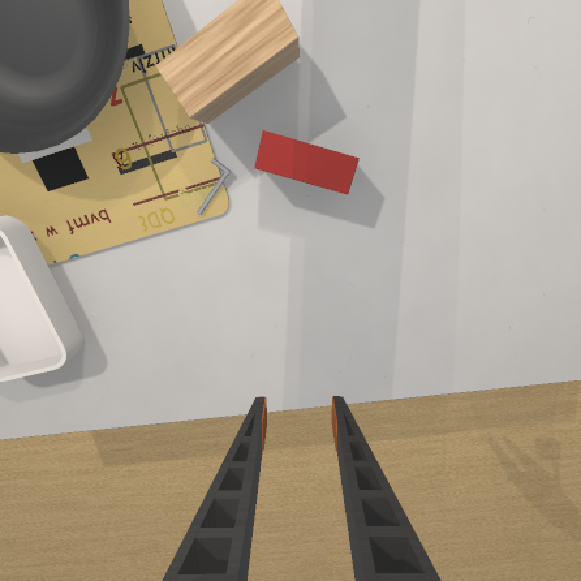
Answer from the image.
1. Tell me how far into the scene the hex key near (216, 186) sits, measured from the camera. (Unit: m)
approximately 0.257 meters
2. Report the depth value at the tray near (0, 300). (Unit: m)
approximately 0.293 meters
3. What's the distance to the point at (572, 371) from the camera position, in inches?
approximately 12.1 inches
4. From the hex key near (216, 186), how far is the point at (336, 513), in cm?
approximately 174.4 centimeters
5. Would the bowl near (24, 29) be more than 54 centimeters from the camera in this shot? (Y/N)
N
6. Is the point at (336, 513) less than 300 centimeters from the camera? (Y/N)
Y
